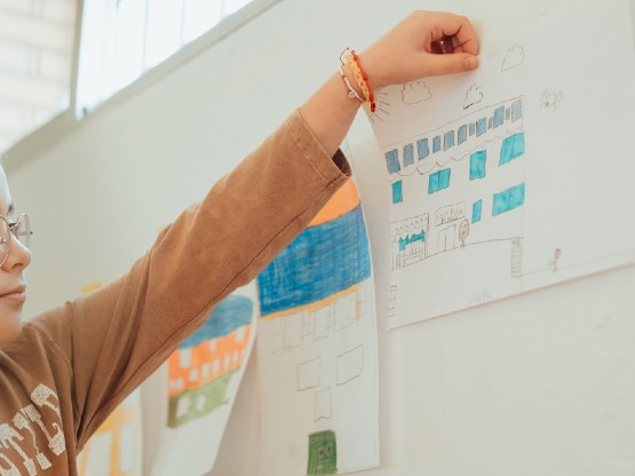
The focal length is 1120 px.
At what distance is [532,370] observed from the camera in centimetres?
98

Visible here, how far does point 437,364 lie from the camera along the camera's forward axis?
110 centimetres

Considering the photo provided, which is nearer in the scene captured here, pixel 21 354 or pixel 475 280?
pixel 475 280

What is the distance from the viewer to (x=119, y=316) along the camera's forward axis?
1.24 meters

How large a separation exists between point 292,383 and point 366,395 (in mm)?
144

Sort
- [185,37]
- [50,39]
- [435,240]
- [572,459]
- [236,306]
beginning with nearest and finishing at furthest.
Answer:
1. [572,459]
2. [435,240]
3. [236,306]
4. [185,37]
5. [50,39]

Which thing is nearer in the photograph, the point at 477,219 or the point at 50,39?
the point at 477,219

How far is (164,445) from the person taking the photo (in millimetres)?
1524

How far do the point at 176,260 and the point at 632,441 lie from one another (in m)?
0.51

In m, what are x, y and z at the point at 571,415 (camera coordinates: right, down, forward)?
(0.21, 0.15, 0.94)

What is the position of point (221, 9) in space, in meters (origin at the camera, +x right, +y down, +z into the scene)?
(-0.15, -0.34, 1.69)

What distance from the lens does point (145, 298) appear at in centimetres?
121

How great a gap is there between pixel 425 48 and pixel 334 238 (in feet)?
0.86

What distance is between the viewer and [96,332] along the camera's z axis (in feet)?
4.14

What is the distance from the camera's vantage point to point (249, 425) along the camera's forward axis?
136 cm

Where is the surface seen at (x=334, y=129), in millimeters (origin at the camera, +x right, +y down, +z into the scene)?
(17, -107, 1100)

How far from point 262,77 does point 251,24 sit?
3.9 inches

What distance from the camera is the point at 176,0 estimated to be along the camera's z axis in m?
1.87

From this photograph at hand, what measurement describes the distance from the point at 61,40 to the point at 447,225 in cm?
165

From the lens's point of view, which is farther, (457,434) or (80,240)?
(80,240)

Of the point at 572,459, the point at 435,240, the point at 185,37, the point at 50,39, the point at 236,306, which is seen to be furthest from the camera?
the point at 50,39

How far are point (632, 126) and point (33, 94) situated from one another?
202 cm

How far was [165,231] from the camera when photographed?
1.23 m
